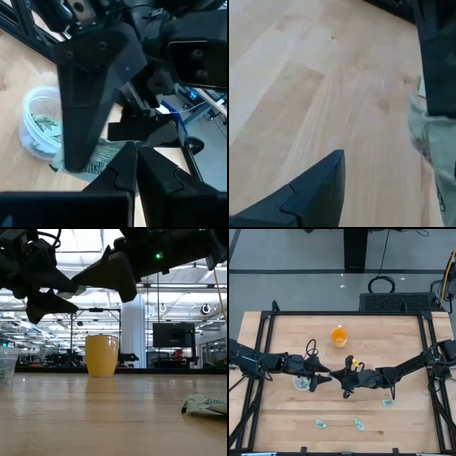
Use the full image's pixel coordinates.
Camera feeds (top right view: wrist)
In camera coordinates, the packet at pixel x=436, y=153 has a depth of 3.4 in.
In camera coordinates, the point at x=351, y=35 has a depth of 16.8 in.
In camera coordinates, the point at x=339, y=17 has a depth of 17.9 in.
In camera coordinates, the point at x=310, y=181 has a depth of 3.0 in.
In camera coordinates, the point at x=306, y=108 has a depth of 11.5 in.
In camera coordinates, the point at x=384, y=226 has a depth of 8.9 in.
